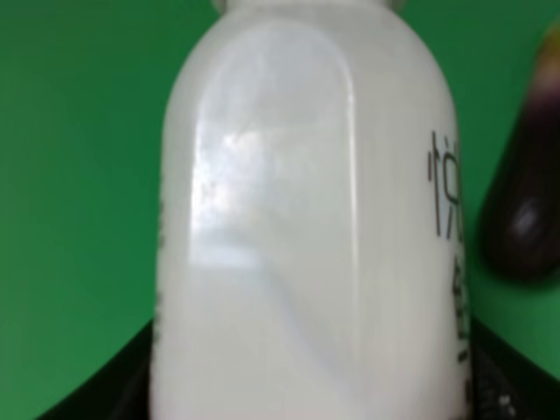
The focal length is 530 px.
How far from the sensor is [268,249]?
0.074 m

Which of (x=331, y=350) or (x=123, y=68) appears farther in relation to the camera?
(x=123, y=68)

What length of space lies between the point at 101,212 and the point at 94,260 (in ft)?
0.059

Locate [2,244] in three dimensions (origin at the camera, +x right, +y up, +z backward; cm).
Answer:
(-10.3, -1.2, -19.5)

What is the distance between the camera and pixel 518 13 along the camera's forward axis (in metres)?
0.203

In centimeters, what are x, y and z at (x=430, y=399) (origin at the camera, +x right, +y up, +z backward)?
(2.1, -2.7, -7.6)

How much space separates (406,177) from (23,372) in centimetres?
15.6

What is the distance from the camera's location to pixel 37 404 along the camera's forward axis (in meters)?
0.173

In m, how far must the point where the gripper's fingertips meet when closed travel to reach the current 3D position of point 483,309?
0.071

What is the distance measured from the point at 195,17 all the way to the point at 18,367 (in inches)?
5.83

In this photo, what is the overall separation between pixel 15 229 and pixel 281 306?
158mm

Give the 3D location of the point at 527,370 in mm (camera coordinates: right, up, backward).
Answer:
(41, -27, -91)

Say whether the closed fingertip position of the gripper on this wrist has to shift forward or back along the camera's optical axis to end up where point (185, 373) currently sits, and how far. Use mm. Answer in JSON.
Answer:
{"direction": "back", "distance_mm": 48}

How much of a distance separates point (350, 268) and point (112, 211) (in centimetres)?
14.0

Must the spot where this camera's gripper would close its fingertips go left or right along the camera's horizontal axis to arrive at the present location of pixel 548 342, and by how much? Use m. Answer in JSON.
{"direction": "right", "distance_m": 0.075}

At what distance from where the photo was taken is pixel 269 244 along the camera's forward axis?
0.243 feet

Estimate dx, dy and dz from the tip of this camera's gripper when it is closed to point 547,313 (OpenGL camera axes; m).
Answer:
(0.076, -0.001, -0.039)

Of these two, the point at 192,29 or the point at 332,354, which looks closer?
the point at 332,354

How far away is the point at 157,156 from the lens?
200mm

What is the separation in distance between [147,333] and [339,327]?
0.158 feet

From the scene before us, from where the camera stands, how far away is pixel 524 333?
16.2 centimetres

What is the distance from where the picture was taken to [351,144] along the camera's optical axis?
0.249 feet

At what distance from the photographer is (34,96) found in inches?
8.57

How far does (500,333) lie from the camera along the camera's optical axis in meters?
0.163

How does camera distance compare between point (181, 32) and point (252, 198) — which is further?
point (181, 32)
